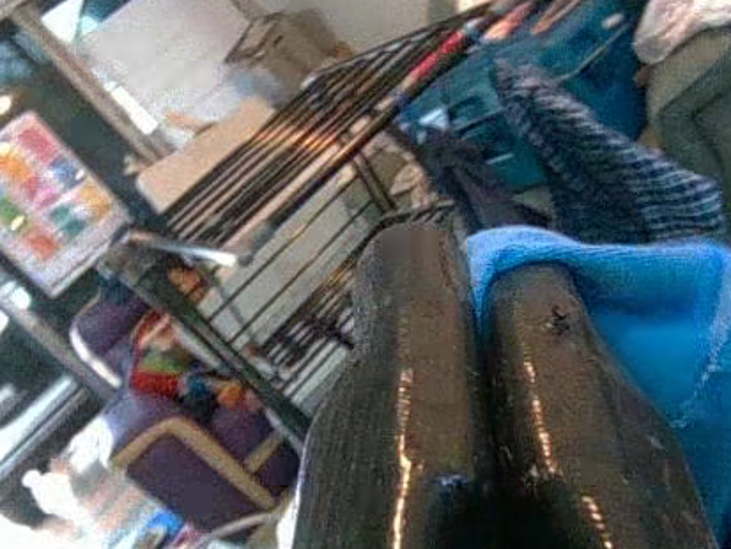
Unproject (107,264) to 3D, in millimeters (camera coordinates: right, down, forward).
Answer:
(-469, -20, 1348)

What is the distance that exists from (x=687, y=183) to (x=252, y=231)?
485mm

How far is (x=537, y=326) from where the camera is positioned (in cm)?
7.2

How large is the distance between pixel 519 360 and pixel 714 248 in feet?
0.13

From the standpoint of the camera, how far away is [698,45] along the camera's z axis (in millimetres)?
1049

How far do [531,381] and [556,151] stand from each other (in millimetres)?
841

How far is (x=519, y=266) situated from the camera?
8.3 centimetres

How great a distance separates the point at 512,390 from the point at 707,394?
39 millimetres

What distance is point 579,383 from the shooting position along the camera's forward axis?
0.07 metres

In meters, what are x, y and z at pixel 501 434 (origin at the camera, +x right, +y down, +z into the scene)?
(0.012, 0.014, 0.065)

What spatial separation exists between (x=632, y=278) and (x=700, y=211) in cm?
75.6

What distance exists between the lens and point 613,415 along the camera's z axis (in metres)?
0.06

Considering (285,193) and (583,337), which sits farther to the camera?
(285,193)

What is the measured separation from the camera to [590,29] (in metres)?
1.19

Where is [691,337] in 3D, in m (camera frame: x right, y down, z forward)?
(0.042, 0.008, 0.090)

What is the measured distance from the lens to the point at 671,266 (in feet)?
0.30

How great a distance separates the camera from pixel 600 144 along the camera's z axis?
813 mm

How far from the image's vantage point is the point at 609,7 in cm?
120.5

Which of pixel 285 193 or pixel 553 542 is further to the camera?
pixel 285 193

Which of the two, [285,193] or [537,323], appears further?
[285,193]

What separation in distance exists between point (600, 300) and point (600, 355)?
0.078 ft
